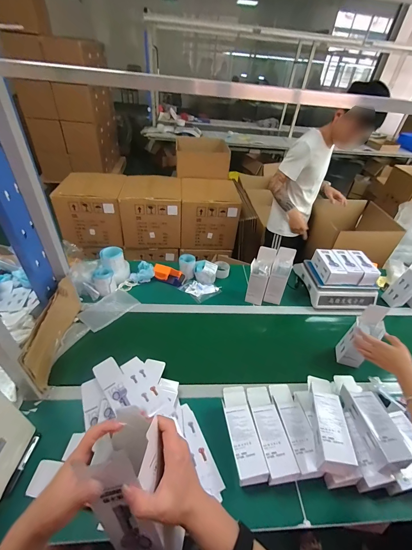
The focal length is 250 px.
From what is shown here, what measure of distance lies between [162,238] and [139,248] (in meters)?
0.187

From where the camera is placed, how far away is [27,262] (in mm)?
797

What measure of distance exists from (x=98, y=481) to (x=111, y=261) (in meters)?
0.906

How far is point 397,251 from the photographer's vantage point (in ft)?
6.883

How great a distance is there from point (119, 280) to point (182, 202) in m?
0.692

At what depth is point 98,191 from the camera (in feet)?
5.029

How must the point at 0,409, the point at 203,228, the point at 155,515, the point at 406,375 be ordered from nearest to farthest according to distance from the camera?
the point at 155,515, the point at 0,409, the point at 406,375, the point at 203,228

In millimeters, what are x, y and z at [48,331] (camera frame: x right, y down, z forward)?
(-488, 176, 788)

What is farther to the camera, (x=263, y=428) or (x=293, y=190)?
(x=293, y=190)

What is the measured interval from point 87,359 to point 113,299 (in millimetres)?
287

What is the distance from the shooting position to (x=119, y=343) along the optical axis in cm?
88.7

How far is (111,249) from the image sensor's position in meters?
1.113

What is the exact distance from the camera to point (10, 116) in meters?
0.607

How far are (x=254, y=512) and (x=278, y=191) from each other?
132.2 cm

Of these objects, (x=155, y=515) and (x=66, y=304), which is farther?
(x=66, y=304)

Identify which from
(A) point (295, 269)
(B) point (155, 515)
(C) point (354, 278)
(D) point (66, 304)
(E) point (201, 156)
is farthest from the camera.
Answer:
(E) point (201, 156)

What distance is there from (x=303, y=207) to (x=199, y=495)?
1.451 meters

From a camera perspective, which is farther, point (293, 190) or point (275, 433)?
point (293, 190)

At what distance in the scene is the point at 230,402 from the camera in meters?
0.783

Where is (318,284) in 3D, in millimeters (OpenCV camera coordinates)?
(485, 41, 1097)

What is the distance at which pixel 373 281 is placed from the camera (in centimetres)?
108.5

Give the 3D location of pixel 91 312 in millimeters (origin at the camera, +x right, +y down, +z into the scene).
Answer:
(-458, 148, 1015)

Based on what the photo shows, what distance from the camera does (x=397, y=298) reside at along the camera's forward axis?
3.719ft
